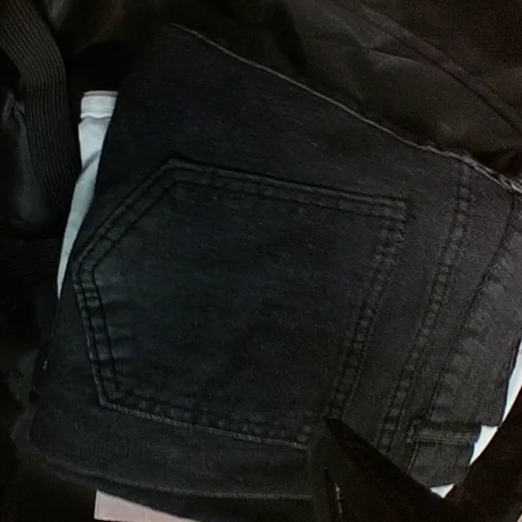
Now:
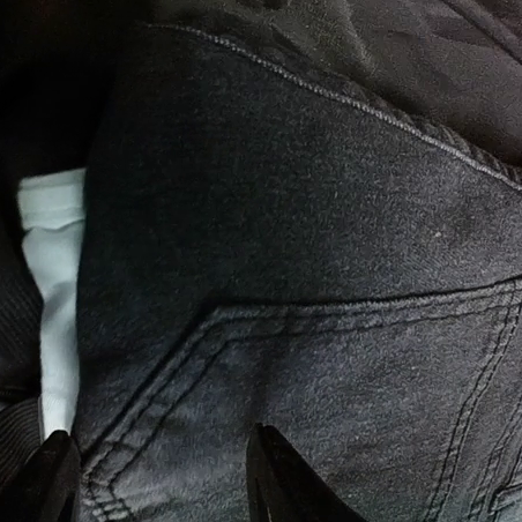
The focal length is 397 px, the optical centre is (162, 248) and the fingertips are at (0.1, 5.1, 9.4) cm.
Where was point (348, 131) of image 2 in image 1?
[256, 80]
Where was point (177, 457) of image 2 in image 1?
[138, 258]
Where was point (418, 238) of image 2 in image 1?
[299, 143]
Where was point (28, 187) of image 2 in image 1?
[88, 95]
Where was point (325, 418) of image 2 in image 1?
[241, 267]
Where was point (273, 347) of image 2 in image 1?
[203, 193]
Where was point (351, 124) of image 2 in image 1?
[259, 77]
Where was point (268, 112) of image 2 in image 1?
[211, 66]
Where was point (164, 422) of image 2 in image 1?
[133, 226]
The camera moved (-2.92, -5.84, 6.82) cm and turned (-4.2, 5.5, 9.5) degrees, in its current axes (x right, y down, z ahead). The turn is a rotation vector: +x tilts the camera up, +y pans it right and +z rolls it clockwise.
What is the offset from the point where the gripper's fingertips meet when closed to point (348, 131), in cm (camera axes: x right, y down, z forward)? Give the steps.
In image 1: (256, 80)
Lens distortion: significant, but it mostly cancels in the depth
Without the rotation = (256, 80) rotated by (4.2, -5.5, -9.5) degrees = (187, 37)
Shift in x = 187 - 348 = -161 px
Pixels from centre = 187 - 162 = 25 px
Depth = (focal length × move right - pixels from centre × move ahead) / shift = (397 × (-2.92) - 25 × 6.82) / (-161) = (-1159.24 - 170.5) / (-161) = -1329.74 / (-161) = 8.3 cm
Right of the camera ≈ 4.3 cm
Down from the camera ≈ -2.7 cm
Offset = (right, down, depth) - fingertips = (4.3, -2.7, 8.3) - (0.1, 5.1, 9.4) = (4.2, -7.8, -1.1) cm
Between the fingers? no
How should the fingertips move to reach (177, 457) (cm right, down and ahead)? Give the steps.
In image 1: (138, 258)
Lens distortion: too large to triangulate
Depth ≈ 9.0 cm
Right of the camera ≈ 0.4 cm
Down from the camera ≈ 5.2 cm
Offset = (right, down, depth) - fingertips = (0.4, 5.2, 9.0) - (0.1, 5.1, 9.4) = (0.3, 0.1, -0.4) cm
Between the fingers? yes
